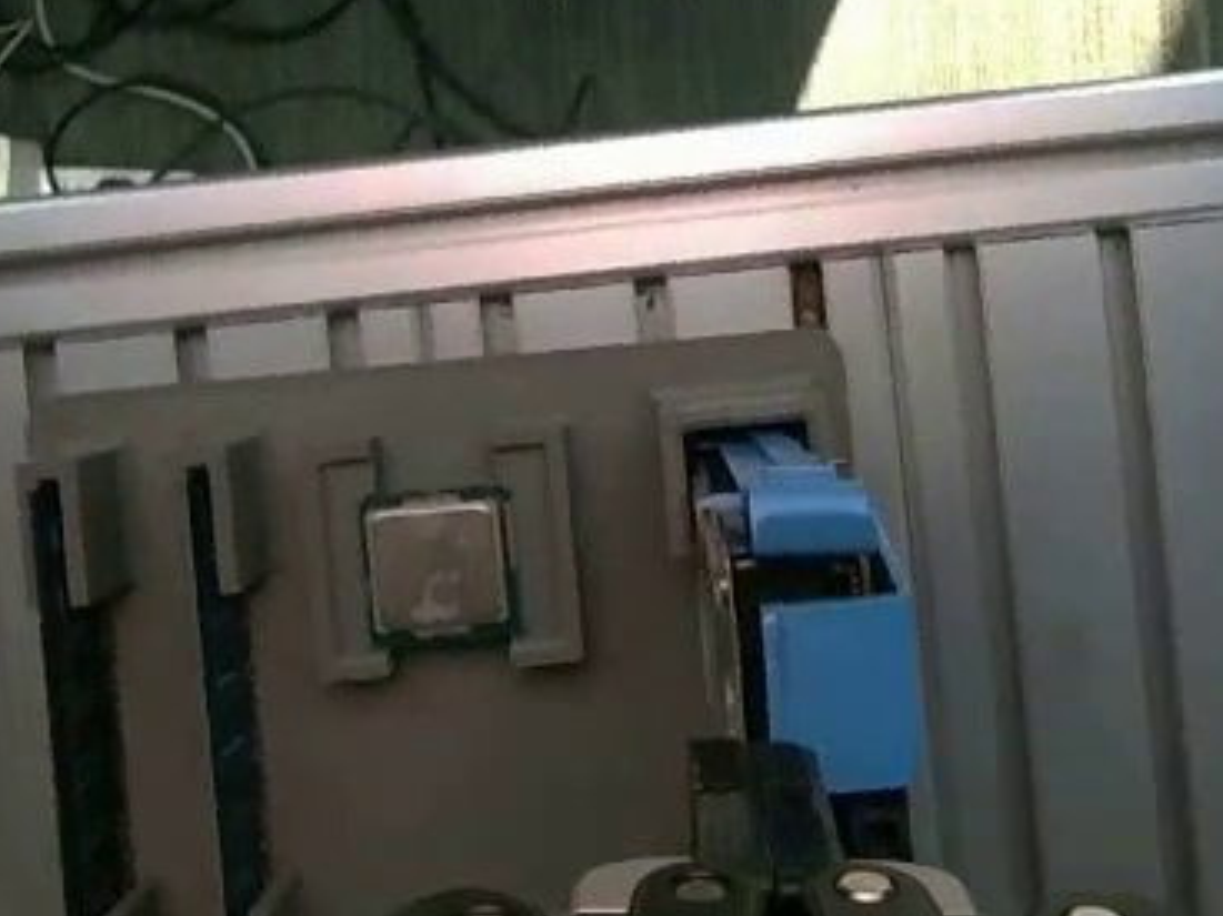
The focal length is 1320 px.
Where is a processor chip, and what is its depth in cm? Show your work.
Location: (434, 544)
Edges: (435, 494), (441, 640)
Apparent span = sqrt((441 - 435)^2 + (640 - 494)^2) = 146 px
True span ≈ 3.6 cm
Depth = focal length * true span / apparent span = 1320 * 3.6 / 146 = 32.5 cm
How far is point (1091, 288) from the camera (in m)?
0.34
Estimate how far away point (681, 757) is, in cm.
32.8
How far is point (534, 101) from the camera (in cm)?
117.9
